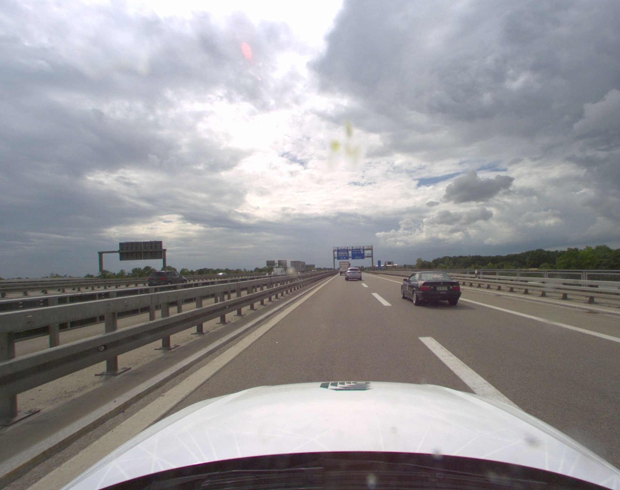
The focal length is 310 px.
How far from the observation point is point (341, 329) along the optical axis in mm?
7367

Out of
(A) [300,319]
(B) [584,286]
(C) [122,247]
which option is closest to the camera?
(A) [300,319]

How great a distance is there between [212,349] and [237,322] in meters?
2.62

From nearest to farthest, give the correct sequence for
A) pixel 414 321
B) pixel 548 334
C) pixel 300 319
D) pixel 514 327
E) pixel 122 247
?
1. pixel 548 334
2. pixel 514 327
3. pixel 414 321
4. pixel 300 319
5. pixel 122 247

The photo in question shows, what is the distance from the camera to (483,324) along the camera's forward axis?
23.7 ft

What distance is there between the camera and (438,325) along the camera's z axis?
7.44 m

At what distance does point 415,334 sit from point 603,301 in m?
8.80

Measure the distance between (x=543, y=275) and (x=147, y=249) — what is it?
76003mm

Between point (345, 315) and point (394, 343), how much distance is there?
3775mm

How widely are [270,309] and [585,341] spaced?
8630 mm

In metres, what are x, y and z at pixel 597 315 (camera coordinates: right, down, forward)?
(8.36, 2.01, 7.99)

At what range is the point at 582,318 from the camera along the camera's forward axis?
7578mm

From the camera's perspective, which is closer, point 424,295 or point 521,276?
point 424,295

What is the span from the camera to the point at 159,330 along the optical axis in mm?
5081

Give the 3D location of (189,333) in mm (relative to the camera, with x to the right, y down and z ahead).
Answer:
(-2671, 1975, 7091)

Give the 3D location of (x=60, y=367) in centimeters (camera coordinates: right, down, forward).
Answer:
(-254, 125, 336)

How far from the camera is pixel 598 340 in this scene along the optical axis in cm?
533

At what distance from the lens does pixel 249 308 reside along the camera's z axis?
36.3ft

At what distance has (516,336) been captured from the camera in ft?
19.4

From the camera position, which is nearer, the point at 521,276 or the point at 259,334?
the point at 259,334

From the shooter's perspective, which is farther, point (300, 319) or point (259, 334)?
point (300, 319)

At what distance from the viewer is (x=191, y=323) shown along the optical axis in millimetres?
5974

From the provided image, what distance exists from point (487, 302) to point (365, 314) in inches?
223
